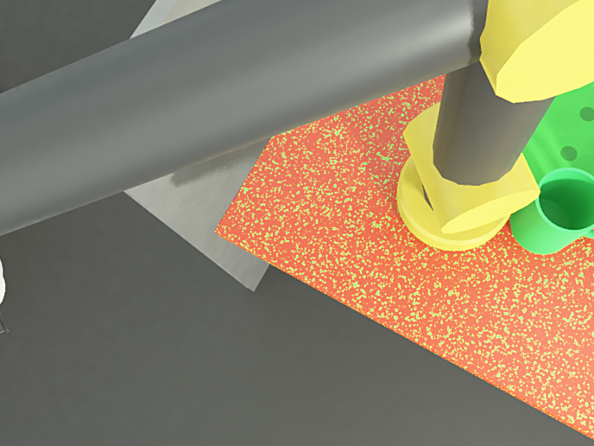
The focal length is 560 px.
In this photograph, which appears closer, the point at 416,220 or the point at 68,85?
the point at 68,85

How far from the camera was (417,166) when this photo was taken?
541 mm

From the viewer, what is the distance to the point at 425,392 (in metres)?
1.317

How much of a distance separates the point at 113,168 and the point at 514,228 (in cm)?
46.7

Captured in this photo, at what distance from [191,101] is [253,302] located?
118.4 centimetres

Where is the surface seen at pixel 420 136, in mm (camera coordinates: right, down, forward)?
(117, -81, 524)

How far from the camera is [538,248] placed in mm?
595

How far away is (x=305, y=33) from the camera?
0.829 feet

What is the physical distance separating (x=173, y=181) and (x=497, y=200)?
17.22 inches

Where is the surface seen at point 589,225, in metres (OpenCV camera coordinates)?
(0.291, 0.002, 0.547)

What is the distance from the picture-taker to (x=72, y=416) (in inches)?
55.03

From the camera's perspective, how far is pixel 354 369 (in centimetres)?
135.0

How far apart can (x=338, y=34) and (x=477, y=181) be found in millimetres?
269

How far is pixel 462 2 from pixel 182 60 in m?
0.130

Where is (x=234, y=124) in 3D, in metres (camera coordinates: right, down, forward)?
(-0.031, -0.049, 0.277)

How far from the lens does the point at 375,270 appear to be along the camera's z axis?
62.9 cm

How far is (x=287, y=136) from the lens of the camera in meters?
0.686

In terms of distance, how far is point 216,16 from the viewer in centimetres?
26.6

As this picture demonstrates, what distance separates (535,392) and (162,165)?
0.474 m
